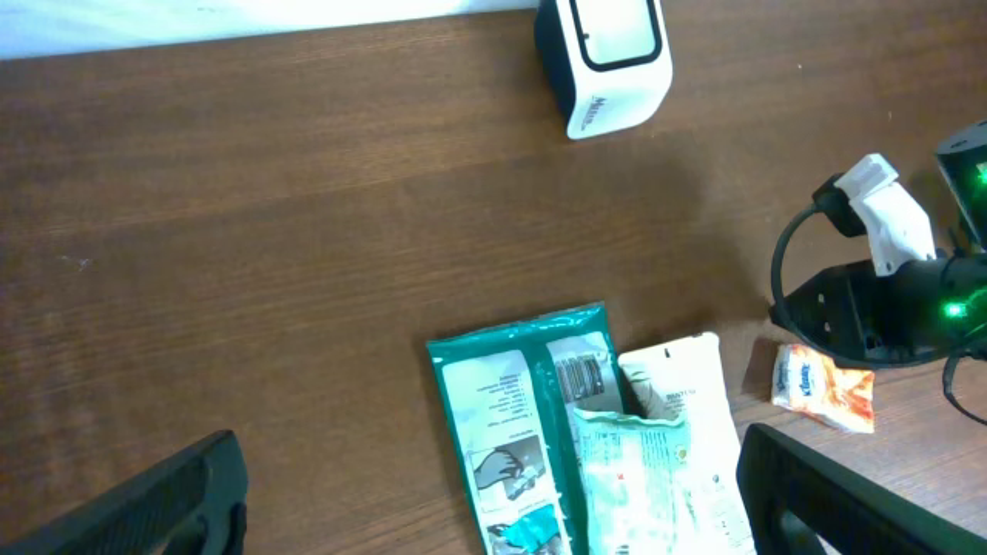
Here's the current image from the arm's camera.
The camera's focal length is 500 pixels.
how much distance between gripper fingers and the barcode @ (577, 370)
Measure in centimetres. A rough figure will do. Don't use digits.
twenty-nine centimetres
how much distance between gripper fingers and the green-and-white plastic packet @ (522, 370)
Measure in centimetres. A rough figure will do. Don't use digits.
twenty-seven centimetres
